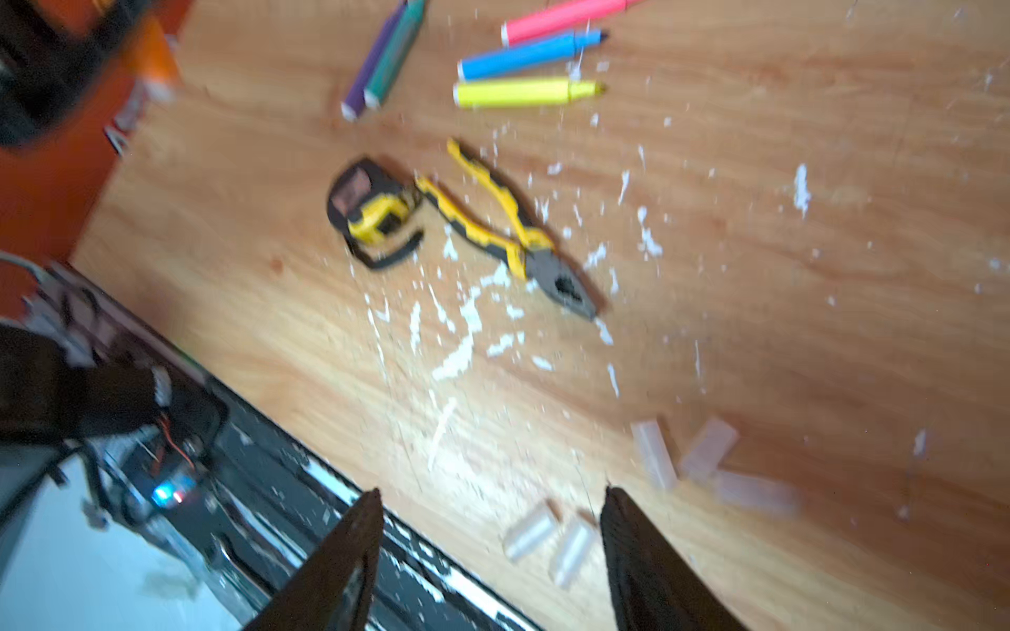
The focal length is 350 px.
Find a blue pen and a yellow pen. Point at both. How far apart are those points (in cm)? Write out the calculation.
Blue pen: pixel (552, 49), depth ≈ 27.8 cm
Yellow pen: pixel (545, 90), depth ≈ 27.3 cm
Gap across the image ≈ 3.4 cm
Depth gap = 27.8 − 27.3 = 0.5 cm
Straight-line distance = √(gap across the image² + depth gap²) = √(3.4² + 0.5²) = 3.4 cm
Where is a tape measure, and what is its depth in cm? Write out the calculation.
Location: (370, 204)
Opposite edges: (343, 172), (411, 253)
Apparent size = √((411 − 343)² + (253 − 172)²) = 106 px
Real size ≈ 8.4 cm
Distance = focal length × real size ÷ apparent size = 350 × 8.4 ÷ 106 = 27.7 cm
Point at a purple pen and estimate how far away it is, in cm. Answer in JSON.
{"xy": [352, 106], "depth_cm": 33.4}
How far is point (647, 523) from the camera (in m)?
0.077
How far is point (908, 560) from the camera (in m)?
0.172
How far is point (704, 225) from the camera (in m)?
0.229
